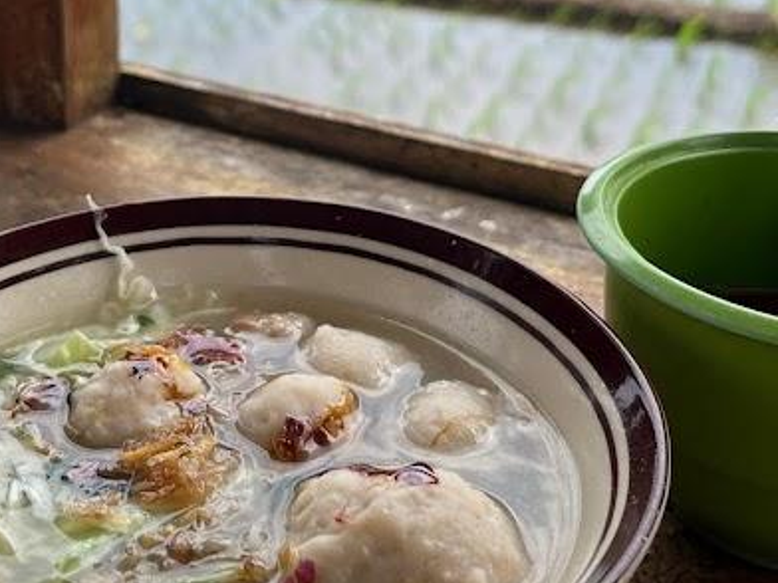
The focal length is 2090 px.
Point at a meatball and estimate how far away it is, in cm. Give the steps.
Pixel: (399, 554)
Endpoints: (288, 544), (526, 566)
Size in the image = sqrt((526 - 288)**2 + (566 - 544)**2) = 239 px
Physical size ~ 5.4 cm
Distance = focal length * physical size / size in the image = 2090 * 5.4 / 239 = 47.2 cm
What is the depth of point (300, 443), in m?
0.533
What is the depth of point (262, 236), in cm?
60.1
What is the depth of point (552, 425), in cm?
53.2
